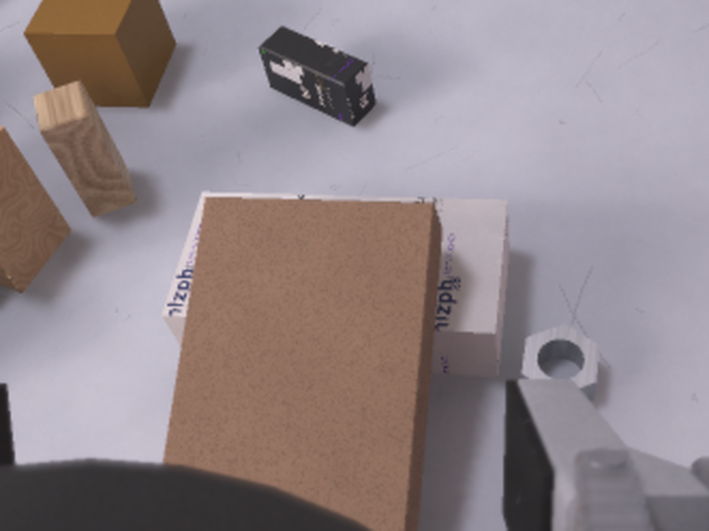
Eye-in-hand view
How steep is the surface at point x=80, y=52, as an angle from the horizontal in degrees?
90°
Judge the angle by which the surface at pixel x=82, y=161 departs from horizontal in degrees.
90°
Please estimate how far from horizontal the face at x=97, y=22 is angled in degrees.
1°
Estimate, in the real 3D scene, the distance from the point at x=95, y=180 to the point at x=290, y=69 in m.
0.10m
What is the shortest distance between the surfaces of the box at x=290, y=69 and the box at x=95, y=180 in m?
0.08m
